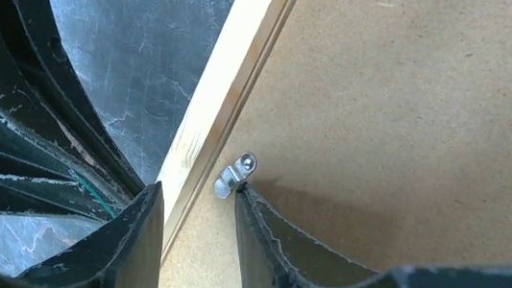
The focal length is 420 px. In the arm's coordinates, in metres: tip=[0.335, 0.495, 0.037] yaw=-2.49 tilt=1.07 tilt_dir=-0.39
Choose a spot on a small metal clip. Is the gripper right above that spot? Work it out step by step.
Small metal clip: at (236, 173)
Where the gripper would land: (224, 188)
Error right in the image ≈ 0.006 m
Error up in the image ≈ 0.007 m
Image right, in the arm's axes = (cos(yaw), sin(yaw)) = (cos(-2.49), sin(-2.49)) = (-0.795, -0.606)
Image up, in the arm's axes = (-sin(yaw), cos(yaw)) = (0.606, -0.795)
Move = error right × image right + error up × image up = 0.006 × (-0.795, -0.606) + 0.007 × (0.606, -0.795) = (-0.001, -0.009) m
New position = tip + move = (0.335, 0.495) + (-0.001, -0.009) = (0.334, 0.486) m
Distance to move = √((-0.001)² + (-0.009)²) = 0.009 m
Lined up (within 0.02 m)? 0.009 < 0.02, so yes
